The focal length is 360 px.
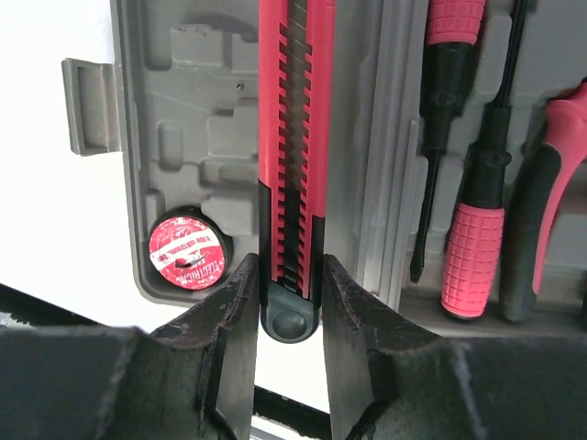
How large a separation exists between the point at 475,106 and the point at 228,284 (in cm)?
12.6

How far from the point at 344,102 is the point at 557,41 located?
8.4 cm

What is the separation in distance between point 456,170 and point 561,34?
2.45 inches

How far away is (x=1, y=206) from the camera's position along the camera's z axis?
22.3cm

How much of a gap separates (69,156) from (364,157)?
6.65 inches

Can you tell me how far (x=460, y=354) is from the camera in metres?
0.033

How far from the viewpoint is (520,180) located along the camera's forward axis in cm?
15.7

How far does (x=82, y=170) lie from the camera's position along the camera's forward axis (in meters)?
0.207

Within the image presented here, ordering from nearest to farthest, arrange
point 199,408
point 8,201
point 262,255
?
point 199,408 < point 262,255 < point 8,201

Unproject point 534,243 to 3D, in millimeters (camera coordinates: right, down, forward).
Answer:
(103, 10, 154)

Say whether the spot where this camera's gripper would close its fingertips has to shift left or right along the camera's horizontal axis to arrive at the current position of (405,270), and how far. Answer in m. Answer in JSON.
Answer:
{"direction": "right", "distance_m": 0.056}

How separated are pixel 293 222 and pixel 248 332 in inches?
2.08

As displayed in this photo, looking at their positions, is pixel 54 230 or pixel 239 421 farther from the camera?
pixel 54 230

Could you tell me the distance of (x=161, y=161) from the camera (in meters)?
0.188

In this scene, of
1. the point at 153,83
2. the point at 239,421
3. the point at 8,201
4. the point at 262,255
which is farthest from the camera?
the point at 8,201

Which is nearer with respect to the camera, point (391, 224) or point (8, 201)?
point (391, 224)

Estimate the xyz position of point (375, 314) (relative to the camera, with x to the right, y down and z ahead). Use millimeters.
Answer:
(19, 23, 85)

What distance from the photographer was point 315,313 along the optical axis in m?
0.138

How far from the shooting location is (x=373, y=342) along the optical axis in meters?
0.063

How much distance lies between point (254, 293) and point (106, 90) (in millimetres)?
127

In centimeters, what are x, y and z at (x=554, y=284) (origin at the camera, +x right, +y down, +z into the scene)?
(12.6, 3.1, 17.2)

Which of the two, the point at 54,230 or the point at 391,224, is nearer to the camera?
the point at 391,224

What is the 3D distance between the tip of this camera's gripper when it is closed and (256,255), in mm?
18

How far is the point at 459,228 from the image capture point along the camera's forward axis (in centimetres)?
16.2

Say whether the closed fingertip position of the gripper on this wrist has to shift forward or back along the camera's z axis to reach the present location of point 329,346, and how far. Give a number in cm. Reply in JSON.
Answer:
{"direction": "back", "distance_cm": 4.5}

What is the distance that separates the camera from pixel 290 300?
0.135m

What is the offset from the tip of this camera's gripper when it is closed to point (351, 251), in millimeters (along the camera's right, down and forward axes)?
(30, -1, 32)
